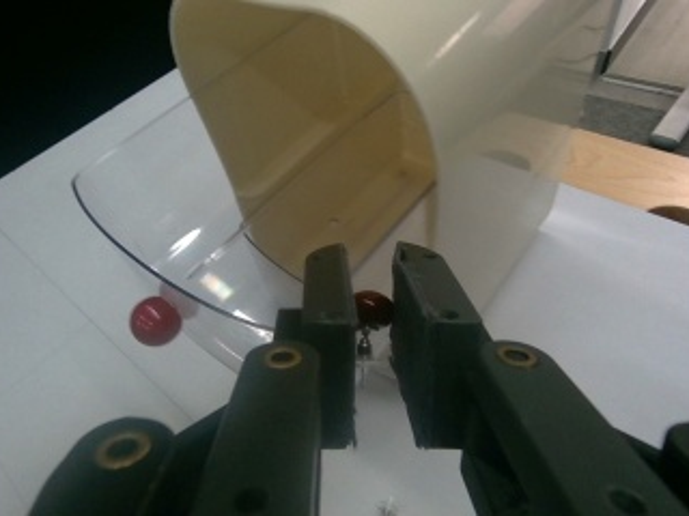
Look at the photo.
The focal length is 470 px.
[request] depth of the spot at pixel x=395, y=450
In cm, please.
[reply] Approx. 25.4 centimetres.
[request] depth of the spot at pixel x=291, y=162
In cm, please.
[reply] Approx. 26.2 centimetres.
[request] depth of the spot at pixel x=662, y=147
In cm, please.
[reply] Approx. 132.1 centimetres.
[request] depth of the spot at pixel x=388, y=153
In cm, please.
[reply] Approx. 35.4 centimetres.
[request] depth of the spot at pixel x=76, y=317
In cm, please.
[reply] Approx. 34.0 centimetres.
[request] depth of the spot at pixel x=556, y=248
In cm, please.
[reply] Approx. 32.7 centimetres.
